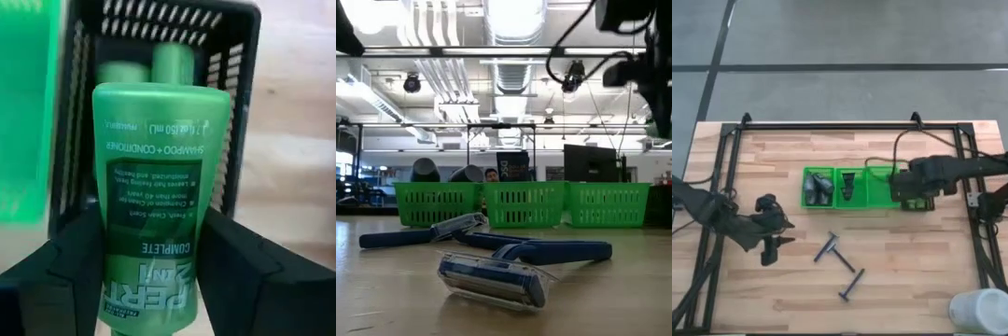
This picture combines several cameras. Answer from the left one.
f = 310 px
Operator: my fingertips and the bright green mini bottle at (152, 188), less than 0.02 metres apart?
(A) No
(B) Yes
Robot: A
